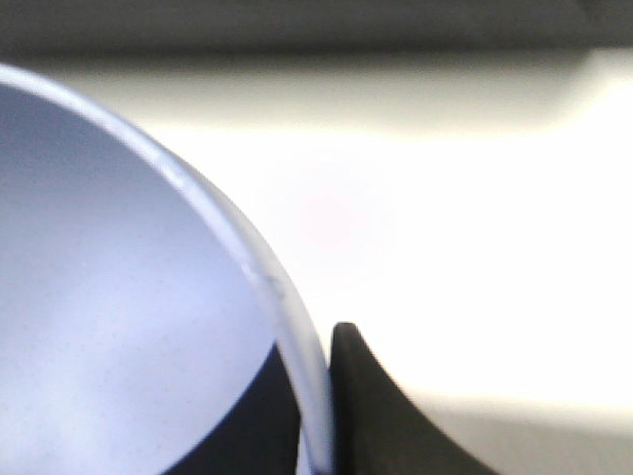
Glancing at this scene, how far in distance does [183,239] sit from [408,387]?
13.77 inches

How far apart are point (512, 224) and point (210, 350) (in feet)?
0.887

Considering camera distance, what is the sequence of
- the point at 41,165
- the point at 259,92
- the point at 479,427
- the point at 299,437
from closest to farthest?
the point at 299,437 → the point at 41,165 → the point at 259,92 → the point at 479,427

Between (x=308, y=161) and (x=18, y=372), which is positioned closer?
(x=18, y=372)

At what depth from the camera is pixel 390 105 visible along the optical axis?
12.68 inches

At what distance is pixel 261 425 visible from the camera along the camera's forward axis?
75 mm

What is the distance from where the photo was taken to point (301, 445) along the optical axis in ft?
0.293

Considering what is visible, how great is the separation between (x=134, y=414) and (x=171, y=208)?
6.2 cm

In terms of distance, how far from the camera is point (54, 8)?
0.269 meters

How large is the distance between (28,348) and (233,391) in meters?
0.063

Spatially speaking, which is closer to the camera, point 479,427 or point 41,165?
point 41,165

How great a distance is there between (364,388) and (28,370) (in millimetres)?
115

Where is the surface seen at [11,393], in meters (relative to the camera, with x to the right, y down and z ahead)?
(-0.090, 0.046, 0.151)

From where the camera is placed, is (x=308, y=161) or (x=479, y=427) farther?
(x=479, y=427)

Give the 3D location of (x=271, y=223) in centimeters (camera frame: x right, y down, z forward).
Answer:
(-3.5, -1.1, 39.3)

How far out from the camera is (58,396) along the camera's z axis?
151mm

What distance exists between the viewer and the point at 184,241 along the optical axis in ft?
0.461

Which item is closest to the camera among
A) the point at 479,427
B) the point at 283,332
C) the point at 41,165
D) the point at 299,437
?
the point at 299,437

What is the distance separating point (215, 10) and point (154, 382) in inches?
7.33

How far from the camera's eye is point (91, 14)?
0.869 feet

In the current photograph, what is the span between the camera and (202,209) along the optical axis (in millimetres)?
102

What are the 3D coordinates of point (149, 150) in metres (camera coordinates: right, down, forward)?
(-0.035, -0.018, 0.104)

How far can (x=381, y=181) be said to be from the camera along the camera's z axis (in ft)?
1.161
